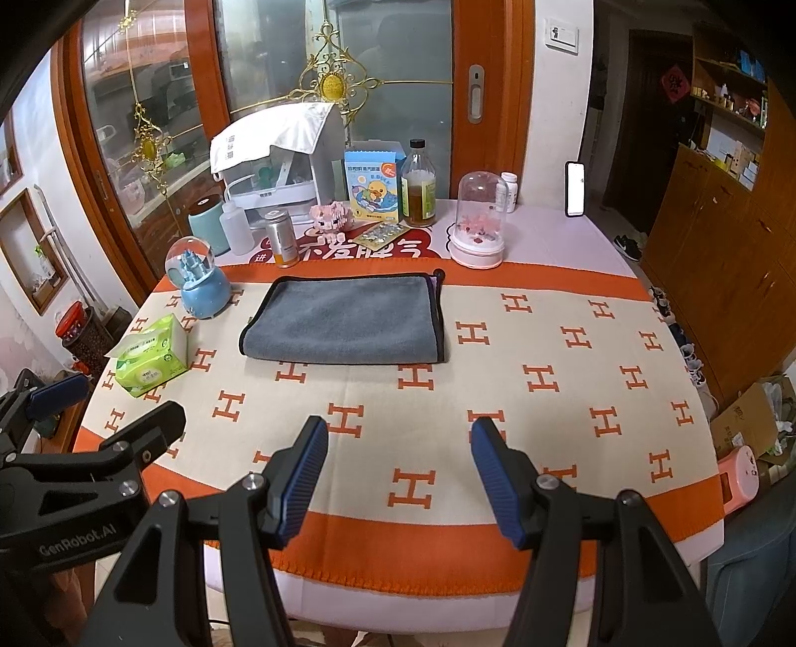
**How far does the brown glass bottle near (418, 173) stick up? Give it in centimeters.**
Around 18.9 centimetres.

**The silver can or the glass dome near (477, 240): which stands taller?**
The glass dome.

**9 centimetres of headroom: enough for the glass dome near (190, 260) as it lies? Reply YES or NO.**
NO.

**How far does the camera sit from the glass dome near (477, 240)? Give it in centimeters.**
Around 51.3 centimetres.

